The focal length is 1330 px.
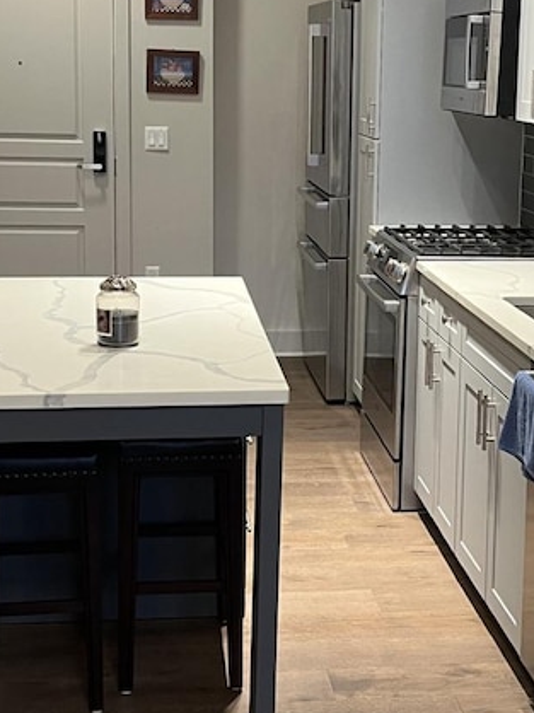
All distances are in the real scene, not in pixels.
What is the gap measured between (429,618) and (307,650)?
0.40m

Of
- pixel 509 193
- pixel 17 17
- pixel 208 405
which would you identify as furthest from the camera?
pixel 17 17

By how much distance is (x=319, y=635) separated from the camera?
359 cm

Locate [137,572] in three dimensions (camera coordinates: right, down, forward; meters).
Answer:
(-0.32, 0.54, 3.37)

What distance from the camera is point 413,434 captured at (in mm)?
4454

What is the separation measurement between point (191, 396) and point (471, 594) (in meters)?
1.61

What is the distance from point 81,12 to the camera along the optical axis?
20.3 ft

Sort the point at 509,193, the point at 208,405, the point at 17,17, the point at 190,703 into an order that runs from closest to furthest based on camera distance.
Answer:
the point at 208,405 → the point at 190,703 → the point at 509,193 → the point at 17,17

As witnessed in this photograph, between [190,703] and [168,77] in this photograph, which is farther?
[168,77]

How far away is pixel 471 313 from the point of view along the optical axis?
3599mm

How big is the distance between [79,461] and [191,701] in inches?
26.0

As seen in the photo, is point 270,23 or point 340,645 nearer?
point 340,645

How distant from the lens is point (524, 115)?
409cm

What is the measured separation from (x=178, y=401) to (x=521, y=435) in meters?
0.84

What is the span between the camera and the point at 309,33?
6.11 metres

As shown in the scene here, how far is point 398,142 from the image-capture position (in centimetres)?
494

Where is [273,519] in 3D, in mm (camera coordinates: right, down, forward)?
(14, 318, 2624)

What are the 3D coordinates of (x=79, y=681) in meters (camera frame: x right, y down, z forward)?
(-0.46, 0.79, 3.31)

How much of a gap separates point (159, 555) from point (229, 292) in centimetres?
73

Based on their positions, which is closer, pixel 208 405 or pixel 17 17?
pixel 208 405

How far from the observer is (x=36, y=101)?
626 cm

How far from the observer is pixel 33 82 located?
6239 millimetres

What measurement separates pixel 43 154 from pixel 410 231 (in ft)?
7.27
